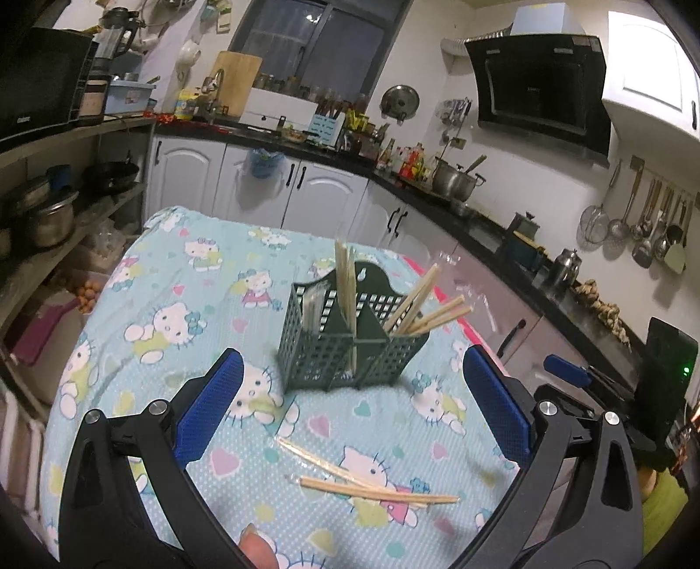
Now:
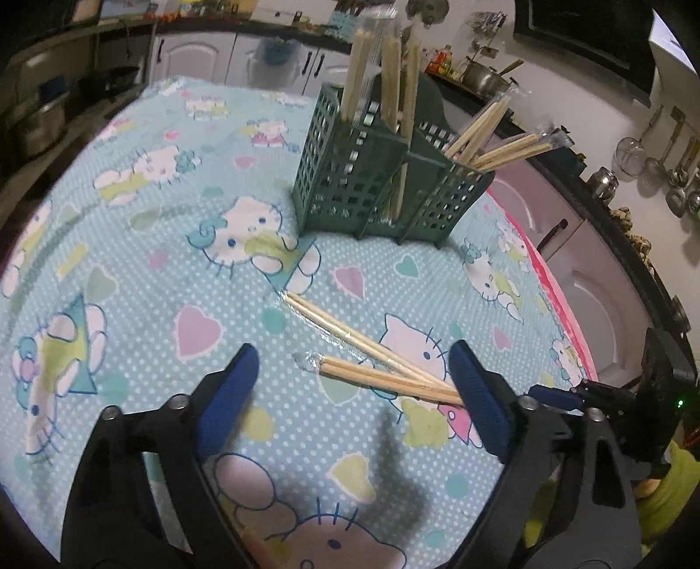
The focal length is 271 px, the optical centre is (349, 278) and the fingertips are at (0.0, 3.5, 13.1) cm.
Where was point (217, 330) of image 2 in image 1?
[237, 461]
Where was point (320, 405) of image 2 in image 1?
[301, 502]
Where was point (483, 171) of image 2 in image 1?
[418, 335]
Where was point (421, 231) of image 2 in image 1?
[376, 378]
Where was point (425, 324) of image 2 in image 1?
[373, 451]
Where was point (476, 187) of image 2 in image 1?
[415, 345]
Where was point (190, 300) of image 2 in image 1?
[217, 442]
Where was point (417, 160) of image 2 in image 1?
[362, 343]
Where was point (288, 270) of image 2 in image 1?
[278, 421]
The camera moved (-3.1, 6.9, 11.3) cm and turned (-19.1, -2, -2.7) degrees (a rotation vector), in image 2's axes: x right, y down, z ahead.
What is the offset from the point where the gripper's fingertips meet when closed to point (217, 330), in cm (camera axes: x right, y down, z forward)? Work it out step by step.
Match in image 1: (237, 461)
Lens distortion: too large to triangulate
Depth ≈ 15.2 cm
Right of the camera ≈ -8.3 cm
Down from the camera ≈ 3.2 cm
From the fingertips = (right, down, depth) − fingertips = (-8.3, 3.2, 15.2) − (0.0, 3.5, 13.1) = (-8.3, -0.3, 2.1) cm
Would the fingertips close on that exact spot? no
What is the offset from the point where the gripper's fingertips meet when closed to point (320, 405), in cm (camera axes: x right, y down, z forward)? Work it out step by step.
Match in image 1: (301, 502)
Lens distortion: too large to triangulate
Depth ≈ 14.7 cm
Right of the camera ≈ -1.8 cm
Down from the camera ≈ 7.5 cm
From the fingertips = (right, down, depth) − fingertips = (-1.8, 7.5, 14.7) − (0.0, 3.5, 13.1) = (-1.8, 4.0, 1.6) cm
Would the fingertips close on that exact spot? no
